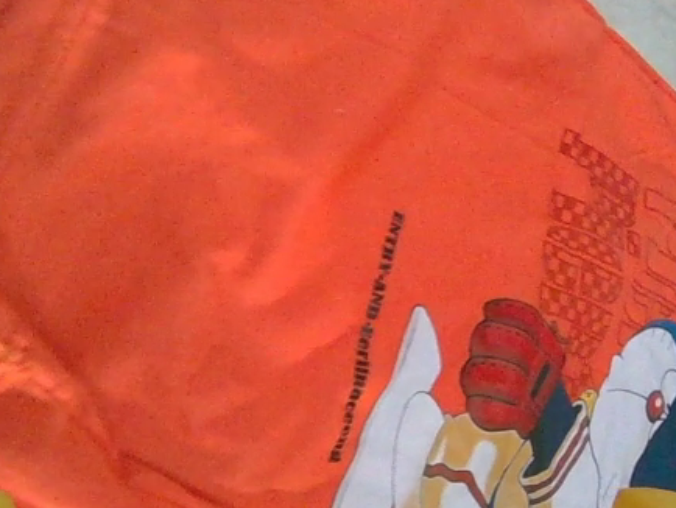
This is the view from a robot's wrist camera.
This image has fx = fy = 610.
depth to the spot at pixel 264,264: 0.224 m
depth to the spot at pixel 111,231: 0.191 m
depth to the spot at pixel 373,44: 0.258 m
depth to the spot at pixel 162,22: 0.204 m
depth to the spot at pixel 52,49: 0.183 m
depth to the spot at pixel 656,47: 0.393 m
